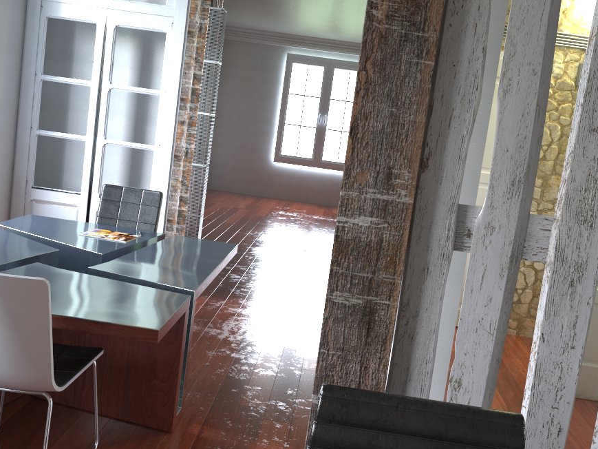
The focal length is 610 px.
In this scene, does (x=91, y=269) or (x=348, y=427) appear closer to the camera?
(x=348, y=427)

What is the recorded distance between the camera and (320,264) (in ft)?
21.9

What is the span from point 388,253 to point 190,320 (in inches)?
68.8

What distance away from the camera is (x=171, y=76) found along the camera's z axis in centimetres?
465

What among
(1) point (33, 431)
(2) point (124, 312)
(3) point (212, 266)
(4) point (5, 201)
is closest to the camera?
(2) point (124, 312)

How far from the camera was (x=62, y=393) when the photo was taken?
3.10 meters

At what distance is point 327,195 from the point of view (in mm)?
11310

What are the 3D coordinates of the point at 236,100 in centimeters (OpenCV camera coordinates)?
(-116, -229, 1116)

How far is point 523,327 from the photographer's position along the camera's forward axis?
16.7 ft

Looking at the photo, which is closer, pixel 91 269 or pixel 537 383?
pixel 537 383

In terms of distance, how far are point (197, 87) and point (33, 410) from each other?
8.47ft

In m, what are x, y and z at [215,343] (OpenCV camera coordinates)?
(-0.55, 0.79, 4.12)

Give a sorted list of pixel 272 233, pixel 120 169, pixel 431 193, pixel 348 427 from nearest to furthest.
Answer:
pixel 348 427 < pixel 431 193 < pixel 120 169 < pixel 272 233

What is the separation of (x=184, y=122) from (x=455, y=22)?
3530 millimetres

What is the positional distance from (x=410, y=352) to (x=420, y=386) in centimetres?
9

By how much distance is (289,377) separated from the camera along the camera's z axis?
148 inches

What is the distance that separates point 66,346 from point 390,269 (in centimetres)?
175

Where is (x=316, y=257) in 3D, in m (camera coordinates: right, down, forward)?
(0.21, 0.38, 7.00)

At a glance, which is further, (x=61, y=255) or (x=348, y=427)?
(x=61, y=255)

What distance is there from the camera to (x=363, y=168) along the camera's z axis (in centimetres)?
146

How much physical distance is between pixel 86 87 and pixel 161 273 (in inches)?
101

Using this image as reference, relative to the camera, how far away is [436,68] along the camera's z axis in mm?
1450

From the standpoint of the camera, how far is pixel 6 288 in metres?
2.06
